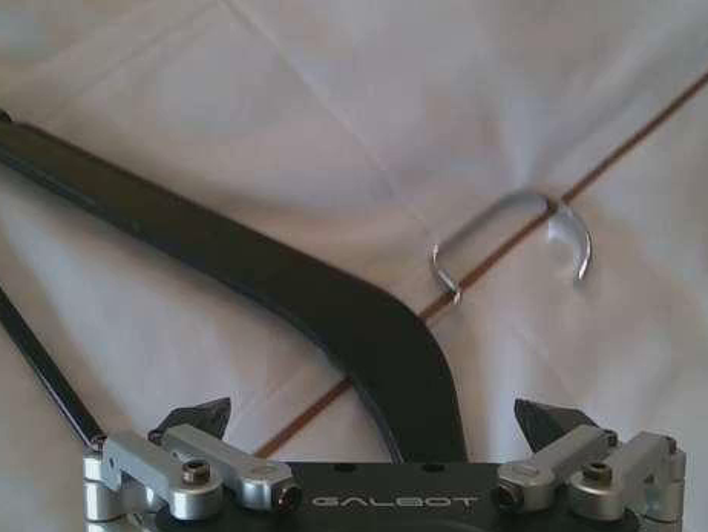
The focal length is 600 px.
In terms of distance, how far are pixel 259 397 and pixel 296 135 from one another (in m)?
0.118

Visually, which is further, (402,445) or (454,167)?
(454,167)

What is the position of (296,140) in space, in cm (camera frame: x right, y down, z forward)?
(-2.6, -5.8, 27.5)

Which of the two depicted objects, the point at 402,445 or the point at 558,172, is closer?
the point at 402,445

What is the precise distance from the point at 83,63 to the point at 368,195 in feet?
0.473

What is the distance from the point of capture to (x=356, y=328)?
0.835 feet

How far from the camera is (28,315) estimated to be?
0.789 ft

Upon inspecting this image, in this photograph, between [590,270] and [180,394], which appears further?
[590,270]

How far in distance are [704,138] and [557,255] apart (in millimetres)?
103

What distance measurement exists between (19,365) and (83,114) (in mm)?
113

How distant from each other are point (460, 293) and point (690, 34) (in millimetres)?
191

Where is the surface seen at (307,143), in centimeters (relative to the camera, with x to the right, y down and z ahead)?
(-2.1, -5.6, 27.5)

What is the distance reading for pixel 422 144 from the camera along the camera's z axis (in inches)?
11.18

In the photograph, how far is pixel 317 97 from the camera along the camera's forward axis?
281 millimetres

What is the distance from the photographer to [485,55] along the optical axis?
0.295 metres

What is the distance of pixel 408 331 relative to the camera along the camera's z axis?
0.255 meters

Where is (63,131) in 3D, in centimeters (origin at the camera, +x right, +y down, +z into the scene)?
(-12.8, -6.0, 26.3)

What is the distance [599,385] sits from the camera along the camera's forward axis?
26.2 cm

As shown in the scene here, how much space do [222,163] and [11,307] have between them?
105 mm

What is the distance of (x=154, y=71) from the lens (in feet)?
0.903

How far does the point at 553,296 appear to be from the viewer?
27.4 cm
